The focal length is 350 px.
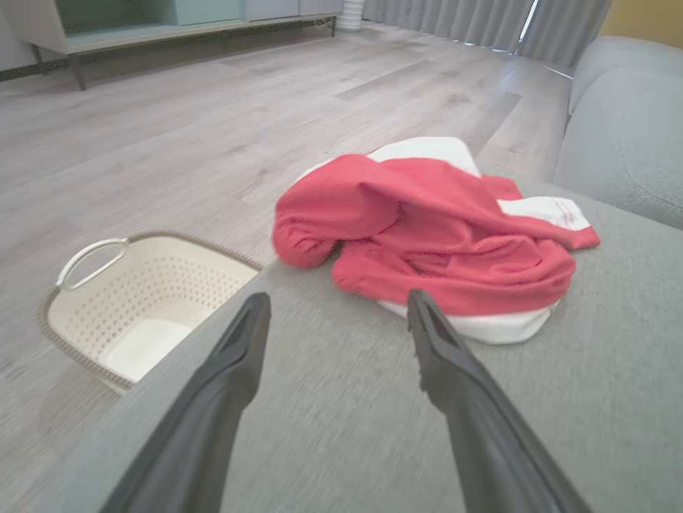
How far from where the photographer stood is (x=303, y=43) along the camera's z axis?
2.454m

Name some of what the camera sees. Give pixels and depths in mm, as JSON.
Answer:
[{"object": "basket", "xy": [145, 307], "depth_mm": 606}, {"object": "garment", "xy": [430, 243], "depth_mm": 205}]

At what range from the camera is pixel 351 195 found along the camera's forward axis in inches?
7.77

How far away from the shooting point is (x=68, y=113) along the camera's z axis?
124.7cm

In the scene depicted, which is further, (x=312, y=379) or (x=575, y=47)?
(x=575, y=47)

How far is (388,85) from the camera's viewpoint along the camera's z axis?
187.2 centimetres

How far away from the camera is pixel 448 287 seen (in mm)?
187

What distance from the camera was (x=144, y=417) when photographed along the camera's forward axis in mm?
166

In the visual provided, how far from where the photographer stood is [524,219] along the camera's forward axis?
0.787ft

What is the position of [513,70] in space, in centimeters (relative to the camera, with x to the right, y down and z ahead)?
(123.5, -133.4, 253.2)

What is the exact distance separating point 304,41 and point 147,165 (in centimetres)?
194.7

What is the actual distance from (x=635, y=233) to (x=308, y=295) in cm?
29.5

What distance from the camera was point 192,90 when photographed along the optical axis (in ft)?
5.042

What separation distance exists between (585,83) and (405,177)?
1704 millimetres

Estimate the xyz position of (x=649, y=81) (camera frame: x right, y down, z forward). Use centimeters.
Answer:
(84.5, -48.1, 94.3)

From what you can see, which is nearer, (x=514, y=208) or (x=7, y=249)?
(x=514, y=208)

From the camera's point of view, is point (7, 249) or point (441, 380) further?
point (7, 249)

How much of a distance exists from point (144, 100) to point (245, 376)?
1.656m
